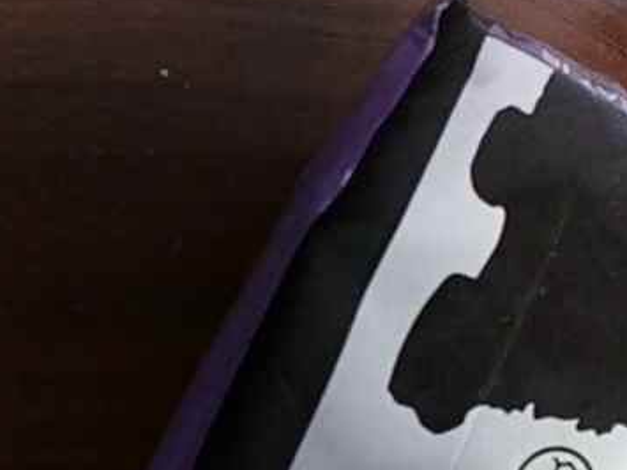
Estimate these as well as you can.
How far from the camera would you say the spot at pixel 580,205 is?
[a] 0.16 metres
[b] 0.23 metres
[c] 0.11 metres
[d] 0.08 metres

c

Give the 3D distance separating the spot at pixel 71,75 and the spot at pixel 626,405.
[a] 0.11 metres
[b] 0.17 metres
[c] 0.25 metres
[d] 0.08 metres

b

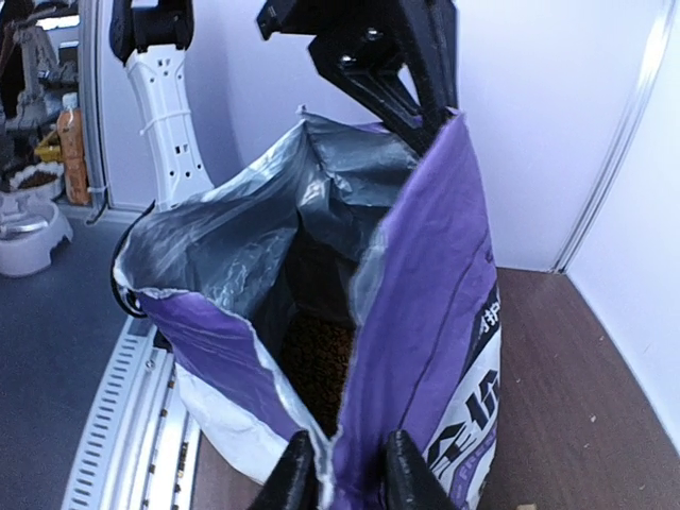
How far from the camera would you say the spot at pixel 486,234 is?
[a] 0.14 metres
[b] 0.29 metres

a

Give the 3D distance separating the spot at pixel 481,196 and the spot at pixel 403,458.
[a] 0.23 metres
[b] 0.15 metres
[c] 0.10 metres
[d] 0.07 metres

c

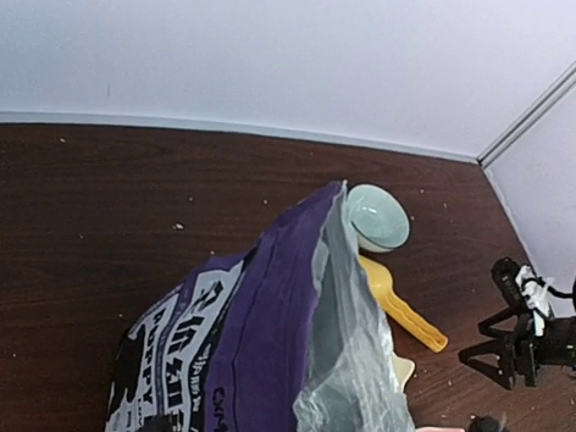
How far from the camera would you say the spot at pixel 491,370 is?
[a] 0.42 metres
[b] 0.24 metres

a

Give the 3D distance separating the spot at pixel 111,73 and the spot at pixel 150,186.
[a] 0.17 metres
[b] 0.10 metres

a

